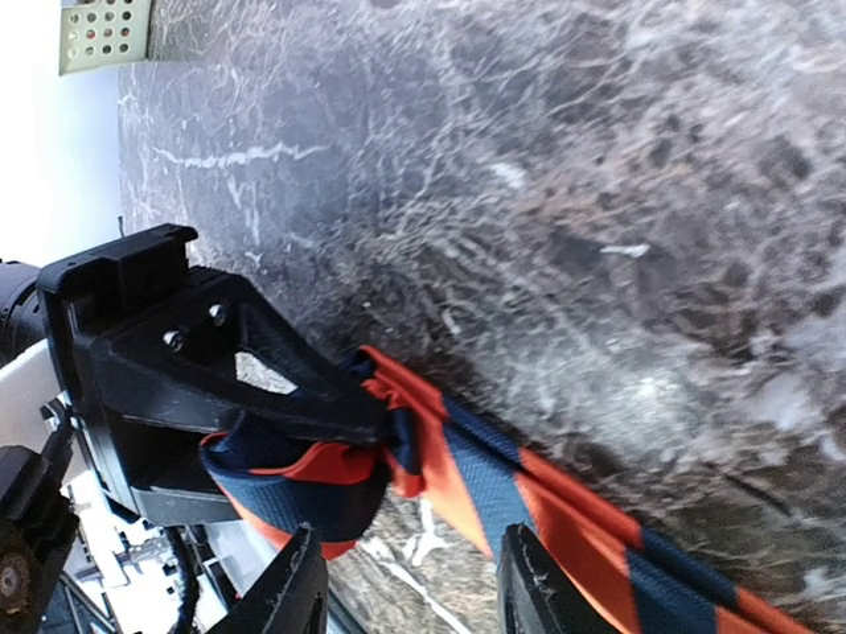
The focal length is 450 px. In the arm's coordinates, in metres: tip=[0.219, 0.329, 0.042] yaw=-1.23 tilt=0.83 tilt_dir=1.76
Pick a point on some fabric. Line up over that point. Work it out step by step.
Fabric: pixel (483, 482)
Going straight down, the gripper lands at: (486, 495)
Gap right in the picture ~ -0.002 m
Gap up in the picture ~ 0.004 m
Picture right, in the arm's axes = (cos(yaw), sin(yaw)) = (cos(-1.23), sin(-1.23)) = (0.334, -0.942)
Picture up, in the arm's axes = (-sin(yaw), cos(yaw)) = (0.942, 0.334)
Move = gap right * picture right + gap up * picture up = -0.002 * (0.334, -0.942) + 0.004 * (0.942, 0.334) = (0.003, 0.003) m
Target = tip + move = (0.219, 0.329) + (0.003, 0.003) = (0.222, 0.332) m
Distance to move = sqrt(0.003**2 + 0.003**2) = 0.004 m
Lined up before moving (within 0.02 m)? 0.004 < 0.02, so yes
